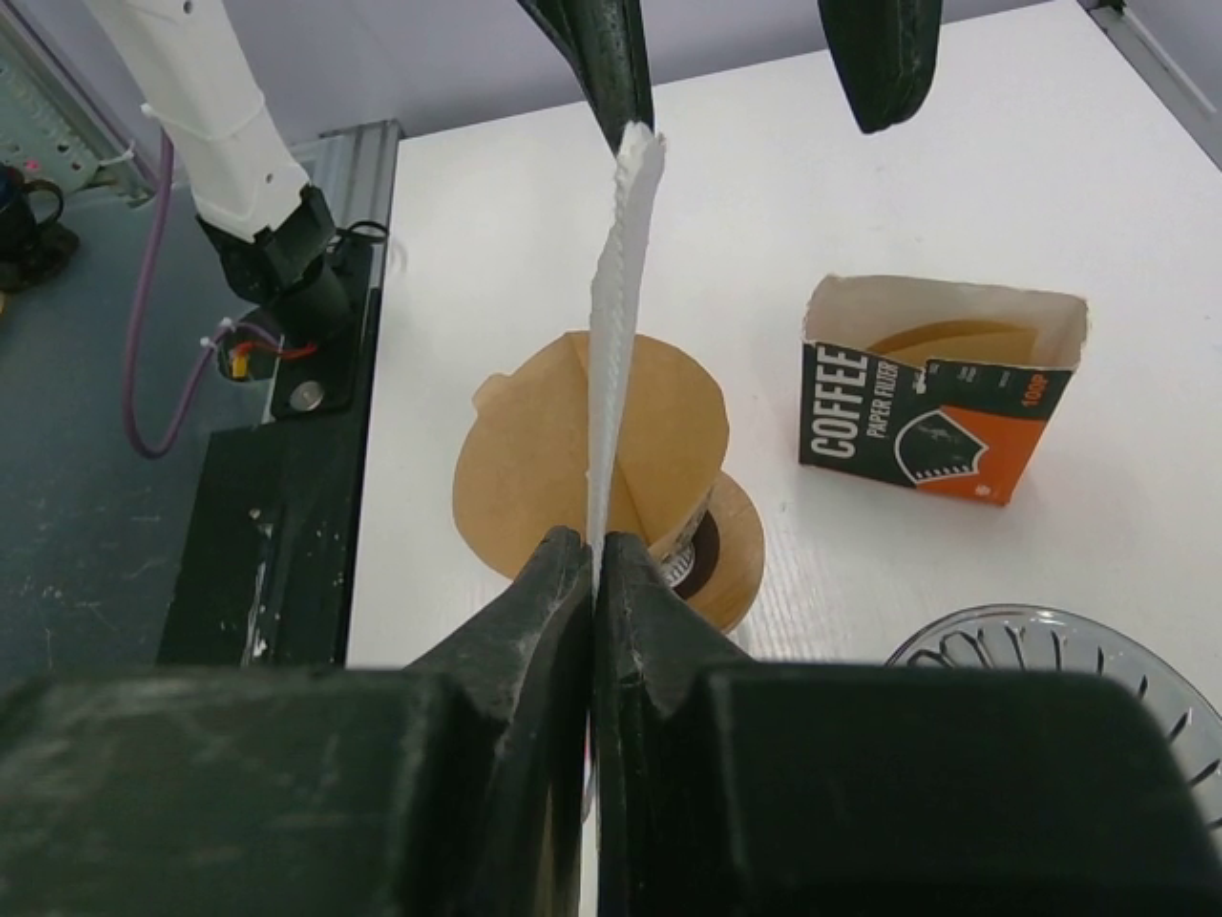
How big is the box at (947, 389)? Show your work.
Real size ~ 13.1 cm
Edges: (803, 374), (1059, 401)
Size in the image = sqrt((1059 - 803)**2 + (401 - 374)**2) = 257 px
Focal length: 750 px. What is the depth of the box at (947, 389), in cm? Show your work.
Distance from the camera = focal length * real size / size in the image = 750 * 13.1 / 257 = 38.2 cm
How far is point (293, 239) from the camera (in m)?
0.549
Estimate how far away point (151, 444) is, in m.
0.627
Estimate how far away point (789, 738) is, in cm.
3.1
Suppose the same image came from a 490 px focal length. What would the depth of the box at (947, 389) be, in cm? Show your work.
Distance from the camera = focal length * real size / size in the image = 490 * 13.1 / 257 = 25.0 cm
